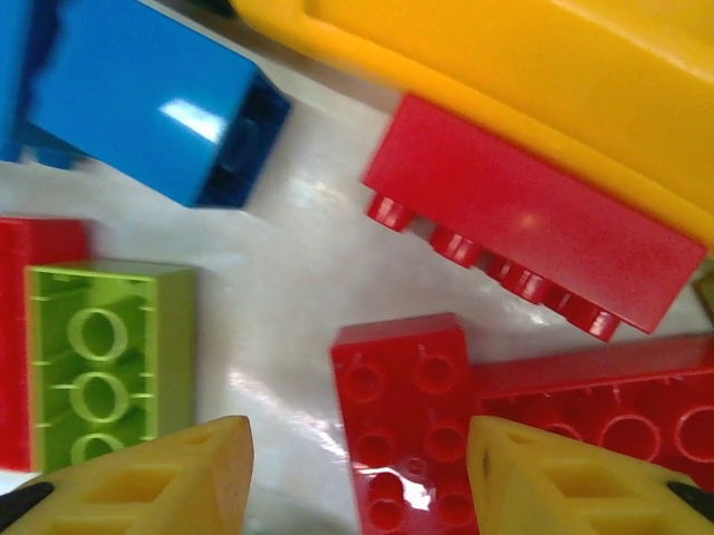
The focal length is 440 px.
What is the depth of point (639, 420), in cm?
9.5
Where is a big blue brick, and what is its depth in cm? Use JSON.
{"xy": [145, 100], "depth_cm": 8.6}
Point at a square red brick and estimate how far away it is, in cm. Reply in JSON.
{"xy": [407, 424], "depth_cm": 10.2}
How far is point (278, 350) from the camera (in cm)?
12.3
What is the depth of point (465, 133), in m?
0.082
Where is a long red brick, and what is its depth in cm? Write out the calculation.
Position in the image: (536, 212)
Endpoints: (377, 149), (672, 302)
Size in pixels = √((672 − 377)² + (302 − 149)²) = 332 px
Physical size ≈ 6.3 cm
Distance = focal length × physical size ÷ size in pixels = 440 × 6.3 ÷ 332 = 8.3 cm
